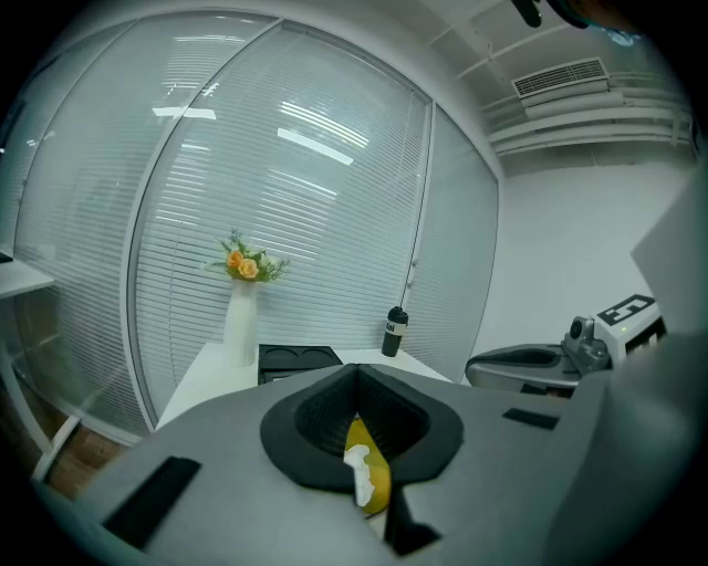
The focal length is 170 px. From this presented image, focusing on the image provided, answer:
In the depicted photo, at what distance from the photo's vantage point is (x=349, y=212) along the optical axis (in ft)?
2.02

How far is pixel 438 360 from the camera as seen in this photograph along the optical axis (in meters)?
1.03

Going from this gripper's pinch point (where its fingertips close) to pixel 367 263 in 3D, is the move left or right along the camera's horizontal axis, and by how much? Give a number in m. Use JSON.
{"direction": "right", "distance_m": 0.046}

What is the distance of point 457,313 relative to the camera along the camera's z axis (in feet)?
3.46

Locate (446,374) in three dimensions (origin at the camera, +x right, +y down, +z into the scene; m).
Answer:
(0.723, 0.727, 1.126)

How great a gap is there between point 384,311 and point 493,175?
1841mm

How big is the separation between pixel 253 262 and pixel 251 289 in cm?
8.0

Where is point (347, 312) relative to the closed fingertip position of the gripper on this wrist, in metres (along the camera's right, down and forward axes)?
(-0.036, 0.068, 0.558)

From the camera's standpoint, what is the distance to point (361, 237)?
25.75 inches

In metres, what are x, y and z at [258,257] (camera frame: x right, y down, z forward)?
(-0.242, -0.064, 0.383)

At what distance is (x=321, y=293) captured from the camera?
0.61 meters

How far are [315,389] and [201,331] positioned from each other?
608 millimetres

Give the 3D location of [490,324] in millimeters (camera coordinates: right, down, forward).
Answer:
(1225, 380, 1241)

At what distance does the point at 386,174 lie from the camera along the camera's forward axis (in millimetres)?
671

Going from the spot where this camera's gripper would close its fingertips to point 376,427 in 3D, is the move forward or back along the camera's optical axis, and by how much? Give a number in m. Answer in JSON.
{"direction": "back", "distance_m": 0.032}

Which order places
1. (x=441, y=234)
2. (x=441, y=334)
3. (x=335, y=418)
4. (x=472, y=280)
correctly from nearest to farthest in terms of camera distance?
1. (x=335, y=418)
2. (x=441, y=234)
3. (x=441, y=334)
4. (x=472, y=280)

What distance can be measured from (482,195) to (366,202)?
1206 millimetres

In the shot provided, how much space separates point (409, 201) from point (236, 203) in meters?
0.73

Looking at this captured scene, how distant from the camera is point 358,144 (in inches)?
23.22

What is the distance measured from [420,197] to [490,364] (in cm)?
86.4

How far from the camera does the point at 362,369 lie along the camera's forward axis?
0.10 metres

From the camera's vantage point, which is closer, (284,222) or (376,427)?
(376,427)

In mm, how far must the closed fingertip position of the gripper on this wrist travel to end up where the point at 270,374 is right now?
273

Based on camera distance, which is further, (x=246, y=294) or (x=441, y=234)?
(x=441, y=234)

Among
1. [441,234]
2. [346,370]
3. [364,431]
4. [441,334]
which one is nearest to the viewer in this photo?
[346,370]

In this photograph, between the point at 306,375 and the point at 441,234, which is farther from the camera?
the point at 441,234

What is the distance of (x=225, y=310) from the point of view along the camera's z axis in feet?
1.50
